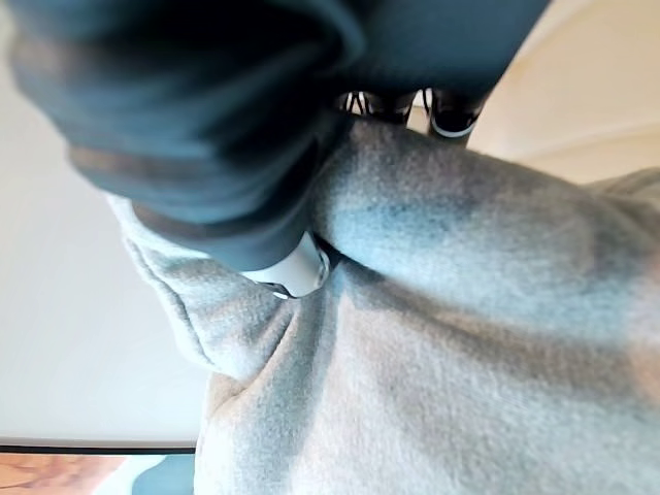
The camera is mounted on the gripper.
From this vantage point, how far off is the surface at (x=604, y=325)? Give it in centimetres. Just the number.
8.7
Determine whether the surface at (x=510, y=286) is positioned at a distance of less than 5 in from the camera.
Yes.
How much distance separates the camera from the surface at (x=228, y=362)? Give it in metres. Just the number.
0.119
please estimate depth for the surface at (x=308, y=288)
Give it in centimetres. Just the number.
10.4
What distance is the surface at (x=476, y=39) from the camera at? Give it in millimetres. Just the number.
63
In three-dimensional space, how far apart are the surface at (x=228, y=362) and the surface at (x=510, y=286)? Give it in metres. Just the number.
0.095
